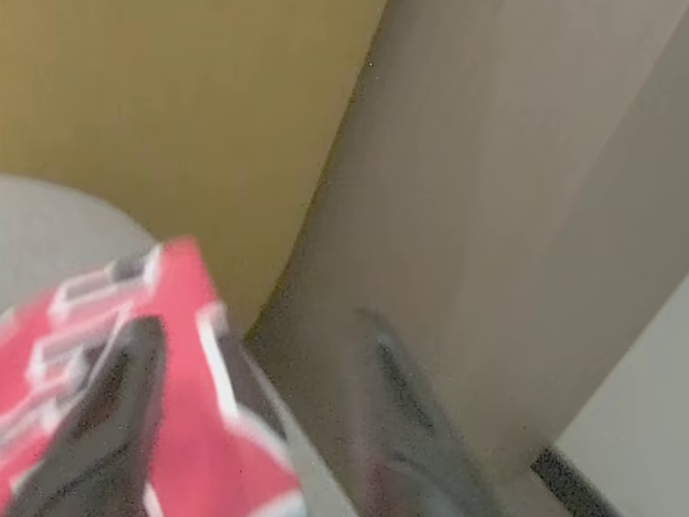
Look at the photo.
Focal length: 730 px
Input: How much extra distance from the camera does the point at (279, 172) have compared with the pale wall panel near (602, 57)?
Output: 0.116 metres
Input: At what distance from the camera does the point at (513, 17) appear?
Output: 0.489 metres
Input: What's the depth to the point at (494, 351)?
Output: 0.573 metres
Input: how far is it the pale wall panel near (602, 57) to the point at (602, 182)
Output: 0.079 metres
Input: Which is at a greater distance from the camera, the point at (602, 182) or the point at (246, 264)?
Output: the point at (246, 264)
